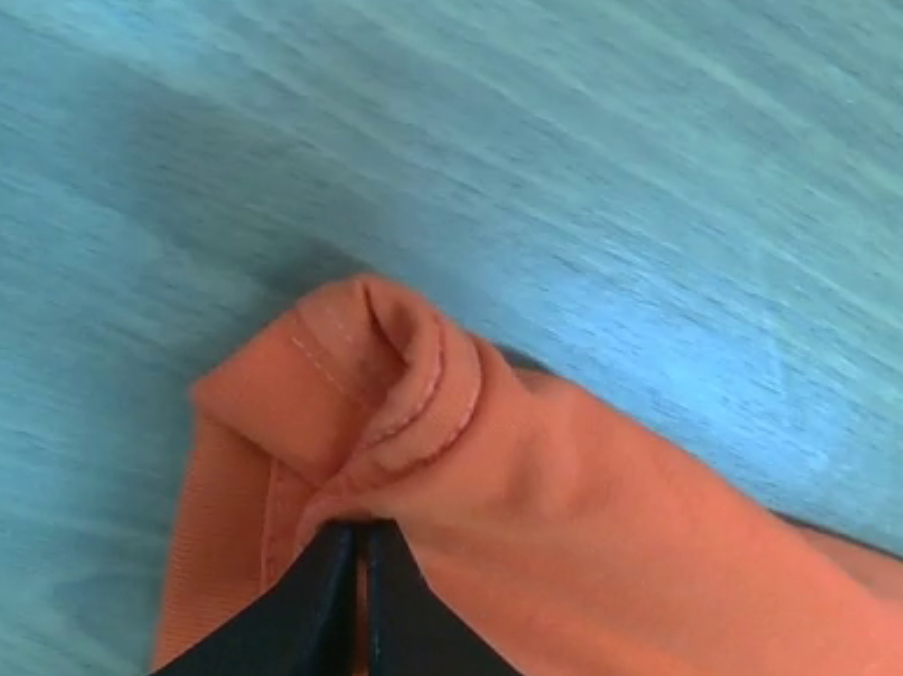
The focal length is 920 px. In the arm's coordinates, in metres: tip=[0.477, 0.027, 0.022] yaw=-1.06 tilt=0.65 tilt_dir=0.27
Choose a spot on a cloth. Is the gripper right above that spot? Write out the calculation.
Cloth: at (610, 565)
Where the gripper would land: (353, 529)
Offset right in the image ~ 0.043 m
Offset up in the image ~ -0.007 m
Image right, in the arm's axes = (cos(yaw), sin(yaw)) = (cos(-1.06), sin(-1.06)) = (0.489, -0.872)
Image up, in the arm's axes = (-sin(yaw), cos(yaw)) = (0.872, 0.489)
Move = offset right * image right + offset up * image up = 0.043 * (0.489, -0.872) + (-0.007) * (0.872, 0.489) = (0.015, -0.041) m
New position = tip + move = (0.477, 0.027) + (0.015, -0.041) = (0.492, -0.014) m
Distance to move = sqrt(0.015**2 + (-0.041)**2) = 0.044 m
Lined up (within 0.02 m)? 0.044 >= 0.02, so no
